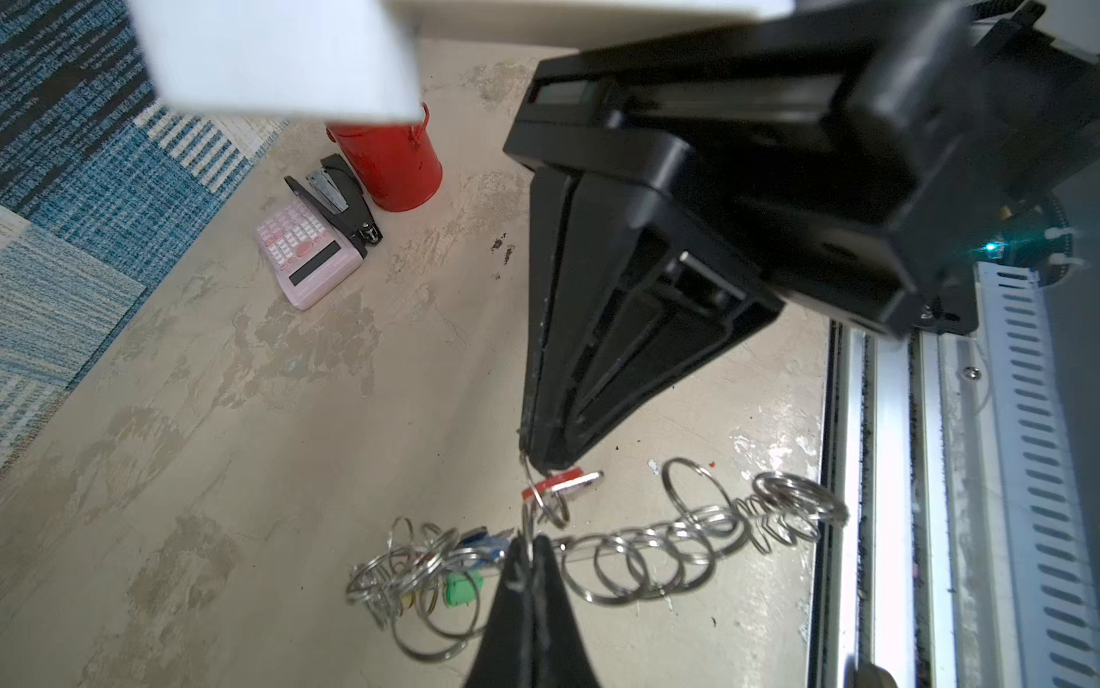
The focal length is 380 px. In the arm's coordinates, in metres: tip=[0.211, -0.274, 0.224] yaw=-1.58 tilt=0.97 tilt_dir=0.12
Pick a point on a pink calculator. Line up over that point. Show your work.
Pink calculator: at (311, 254)
Spot straight below the gripper: (580, 554)
Gap right in the image ≈ -0.272 m
Gap up in the image ≈ 0.277 m
Image right, in the arm's axes = (cos(yaw), sin(yaw)) = (cos(-1.58), sin(-1.58)) = (-0.009, -1.000)
Image up, in the arm's axes = (-sin(yaw), cos(yaw)) = (1.000, -0.009)
Move = gap right × image right + gap up × image up = -0.272 × (-0.009, -1.000) + 0.277 × (1.000, -0.009) = (0.279, 0.270) m
Goal = tip + move = (0.211, -0.274) + (0.279, 0.270) = (0.490, -0.004) m
Length of the move = √(0.279² + 0.270²) = 0.388 m
Already lined up (within 0.02 m)? 0.388 ≥ 0.02, so no
